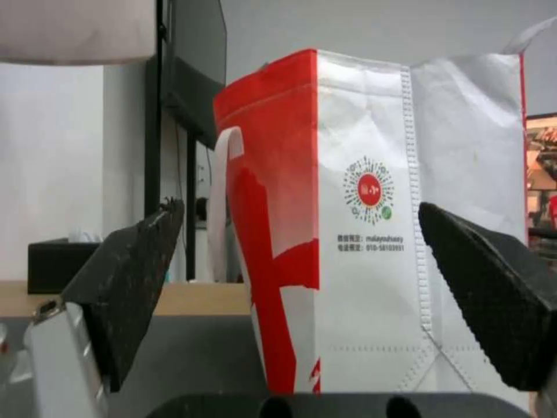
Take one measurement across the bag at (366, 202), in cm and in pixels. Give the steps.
Physical span ≈ 29.5 cm
Opposite edges: (211, 192), (525, 213)
Apparent span = √((525 − 211)² + (213 − 192)²) = 315 px
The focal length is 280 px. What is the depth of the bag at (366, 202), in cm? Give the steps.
Depth = focal length × physical span ÷ apparent span = 280 × 29.5 ÷ 315 = 26.2 cm
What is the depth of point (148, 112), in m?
0.96
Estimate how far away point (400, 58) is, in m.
2.85
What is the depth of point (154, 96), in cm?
96.0
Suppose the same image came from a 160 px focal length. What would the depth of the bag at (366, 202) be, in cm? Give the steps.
Depth = focal length × physical span ÷ apparent span = 160 × 29.5 ÷ 315 = 15.0 cm
